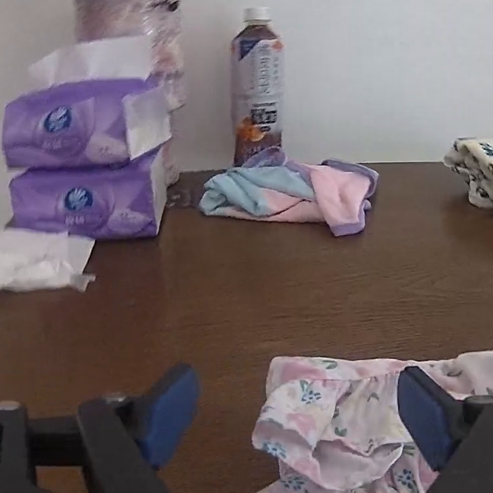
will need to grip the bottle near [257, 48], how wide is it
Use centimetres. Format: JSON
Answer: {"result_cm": 6.2}
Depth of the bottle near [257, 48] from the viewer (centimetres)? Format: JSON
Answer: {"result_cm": 53.7}
